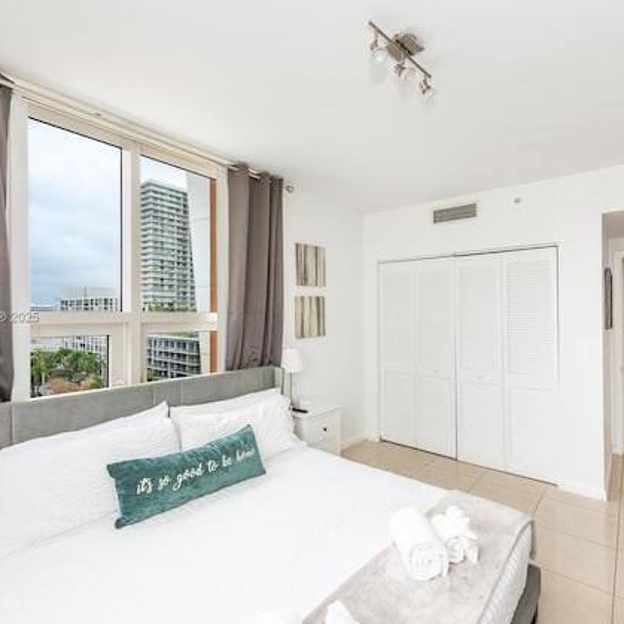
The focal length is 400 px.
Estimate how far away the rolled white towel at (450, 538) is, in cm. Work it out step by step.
Edge pixels: (439, 513), (462, 561)
Actual size ≈ 21.3 cm
Size in the image = √((462 - 439)² + (561 - 513)²) = 53 px
Distance from the camera = focal length · actual size / size in the image = 400 · 21.3 / 53 = 160.8 cm
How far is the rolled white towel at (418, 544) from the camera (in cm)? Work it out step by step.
Edge pixels: (403, 508), (434, 579)
Actual size ≈ 29.0 cm
Size in the image = √((434 - 403)² + (579 - 508)²) = 77 px
Distance from the camera = focal length · actual size / size in the image = 400 · 29.0 / 77 = 150.6 cm
